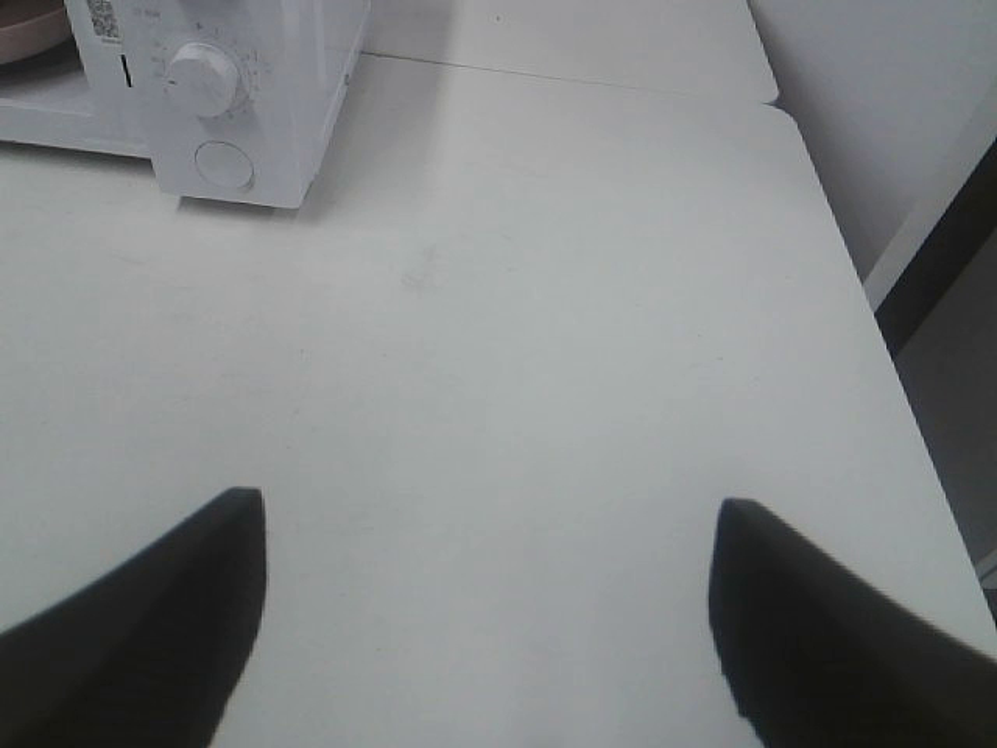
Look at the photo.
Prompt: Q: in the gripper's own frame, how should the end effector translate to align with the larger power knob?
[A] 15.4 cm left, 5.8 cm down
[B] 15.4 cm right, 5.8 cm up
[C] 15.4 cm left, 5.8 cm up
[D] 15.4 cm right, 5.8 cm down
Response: C

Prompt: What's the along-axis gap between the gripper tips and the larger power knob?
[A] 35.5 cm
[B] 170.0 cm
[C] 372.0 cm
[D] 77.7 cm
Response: A

